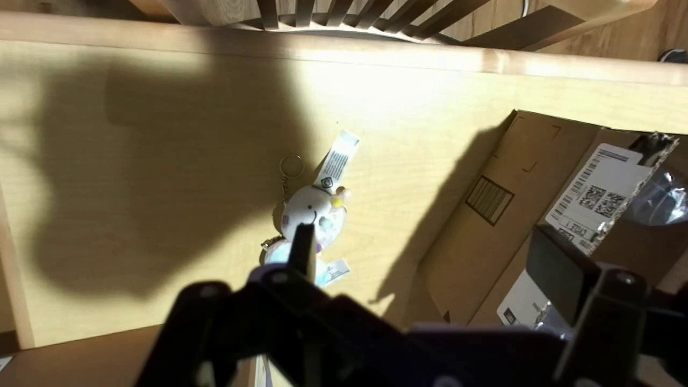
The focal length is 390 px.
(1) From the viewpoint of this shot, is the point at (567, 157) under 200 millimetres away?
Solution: no
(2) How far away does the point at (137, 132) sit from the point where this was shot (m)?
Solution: 0.406
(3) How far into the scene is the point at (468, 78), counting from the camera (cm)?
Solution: 44.2
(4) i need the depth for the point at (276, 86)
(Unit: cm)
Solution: 41.2
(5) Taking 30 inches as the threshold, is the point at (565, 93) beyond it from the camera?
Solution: no
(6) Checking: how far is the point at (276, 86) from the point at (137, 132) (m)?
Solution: 0.150
